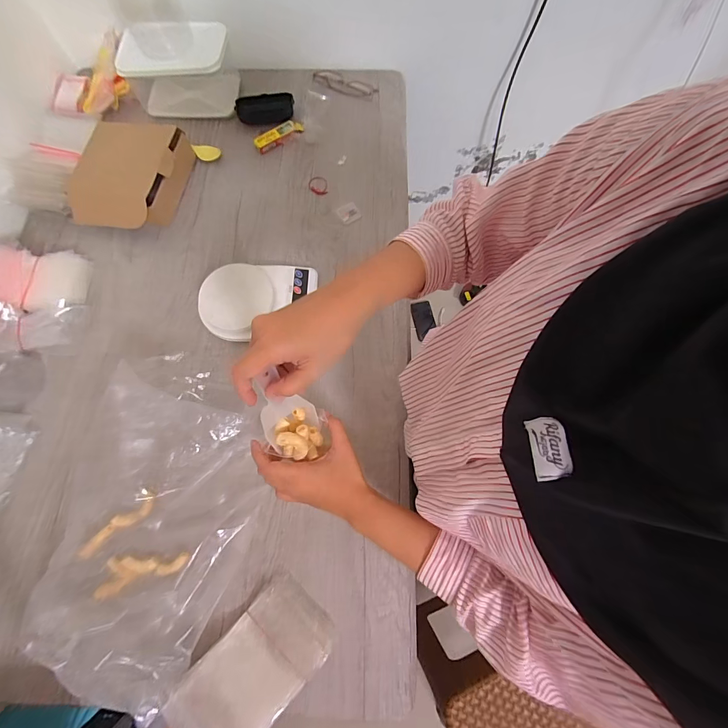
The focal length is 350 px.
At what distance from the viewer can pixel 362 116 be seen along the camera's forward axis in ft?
2.25

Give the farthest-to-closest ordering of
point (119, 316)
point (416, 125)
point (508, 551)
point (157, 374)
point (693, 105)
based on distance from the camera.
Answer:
point (416, 125) > point (119, 316) > point (157, 374) > point (508, 551) > point (693, 105)

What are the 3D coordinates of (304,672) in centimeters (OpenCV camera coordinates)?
(-7.1, 36.7, 41.6)

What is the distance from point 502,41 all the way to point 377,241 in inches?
21.40

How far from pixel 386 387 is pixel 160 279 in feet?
1.41

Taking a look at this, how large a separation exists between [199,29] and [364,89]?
1.034ft

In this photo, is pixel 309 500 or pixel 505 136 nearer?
pixel 309 500

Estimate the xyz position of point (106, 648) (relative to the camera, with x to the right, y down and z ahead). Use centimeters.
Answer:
(-28.4, 31.5, 38.6)

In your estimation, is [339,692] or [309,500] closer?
[309,500]

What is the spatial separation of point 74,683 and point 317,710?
0.26 m

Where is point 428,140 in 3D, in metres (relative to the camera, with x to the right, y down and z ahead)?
(0.172, -0.596, 0.934)

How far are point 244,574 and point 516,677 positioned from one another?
1.079 ft

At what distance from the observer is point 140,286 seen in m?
0.60

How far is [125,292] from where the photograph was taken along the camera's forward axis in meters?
0.59

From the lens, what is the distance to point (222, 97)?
686 mm

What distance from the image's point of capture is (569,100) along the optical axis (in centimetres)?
82.6

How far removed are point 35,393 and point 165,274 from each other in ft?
0.89

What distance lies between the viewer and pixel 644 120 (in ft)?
0.67

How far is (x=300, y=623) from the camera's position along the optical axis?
1.446ft

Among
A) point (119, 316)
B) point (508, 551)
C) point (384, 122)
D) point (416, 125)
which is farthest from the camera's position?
point (416, 125)

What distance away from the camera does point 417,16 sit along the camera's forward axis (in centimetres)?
63.8

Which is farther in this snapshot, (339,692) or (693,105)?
(339,692)

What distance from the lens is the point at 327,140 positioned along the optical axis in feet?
2.20
